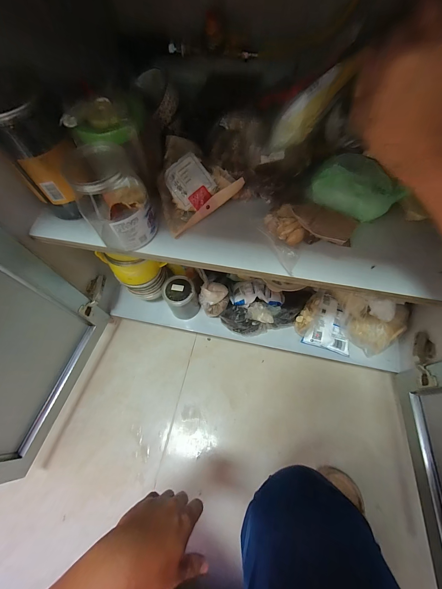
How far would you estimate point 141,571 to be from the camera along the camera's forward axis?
26.9 centimetres

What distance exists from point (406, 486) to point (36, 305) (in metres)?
0.911

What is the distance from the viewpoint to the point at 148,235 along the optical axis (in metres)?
0.419

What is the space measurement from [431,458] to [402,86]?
64.3 centimetres

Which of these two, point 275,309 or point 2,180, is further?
point 275,309

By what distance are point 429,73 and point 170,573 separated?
1.764 feet

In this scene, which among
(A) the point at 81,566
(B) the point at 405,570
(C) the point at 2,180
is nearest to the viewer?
(A) the point at 81,566

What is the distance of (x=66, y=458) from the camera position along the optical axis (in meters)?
0.653

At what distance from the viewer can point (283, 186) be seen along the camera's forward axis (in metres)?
0.416

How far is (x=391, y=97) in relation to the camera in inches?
8.71

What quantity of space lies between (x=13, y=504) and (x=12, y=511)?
1.3 centimetres

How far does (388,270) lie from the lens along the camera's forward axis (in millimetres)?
380

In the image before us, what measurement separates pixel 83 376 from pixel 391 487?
2.692 ft

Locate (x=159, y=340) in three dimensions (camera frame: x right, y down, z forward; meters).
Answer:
(-0.182, 0.136, 0.766)

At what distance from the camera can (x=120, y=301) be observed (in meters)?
0.758

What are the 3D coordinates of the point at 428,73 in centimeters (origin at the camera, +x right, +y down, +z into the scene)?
(16.6, -17.7, 20.2)

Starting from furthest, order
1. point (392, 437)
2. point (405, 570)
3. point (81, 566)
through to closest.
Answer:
1. point (392, 437)
2. point (405, 570)
3. point (81, 566)

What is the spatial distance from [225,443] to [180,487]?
5.47 inches

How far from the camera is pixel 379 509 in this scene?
589 millimetres

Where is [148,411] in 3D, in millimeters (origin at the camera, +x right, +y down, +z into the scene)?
(-192, 312, 690)

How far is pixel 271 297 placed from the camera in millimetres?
667

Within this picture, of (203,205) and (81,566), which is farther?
(203,205)
